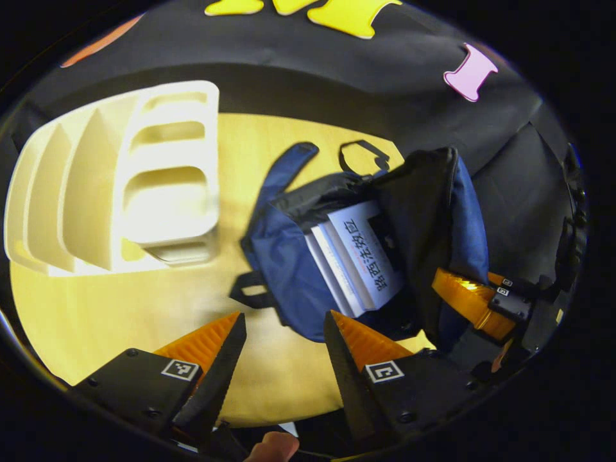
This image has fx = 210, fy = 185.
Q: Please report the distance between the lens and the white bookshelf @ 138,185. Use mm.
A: About 131 mm.
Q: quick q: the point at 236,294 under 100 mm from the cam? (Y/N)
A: N.
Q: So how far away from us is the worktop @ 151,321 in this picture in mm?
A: About 190 mm.
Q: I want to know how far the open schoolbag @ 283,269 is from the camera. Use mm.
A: About 278 mm.
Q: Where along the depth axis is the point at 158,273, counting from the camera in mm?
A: About 222 mm.
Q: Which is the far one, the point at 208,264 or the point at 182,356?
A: The point at 208,264.
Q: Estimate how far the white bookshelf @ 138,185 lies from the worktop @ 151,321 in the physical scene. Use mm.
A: About 208 mm.
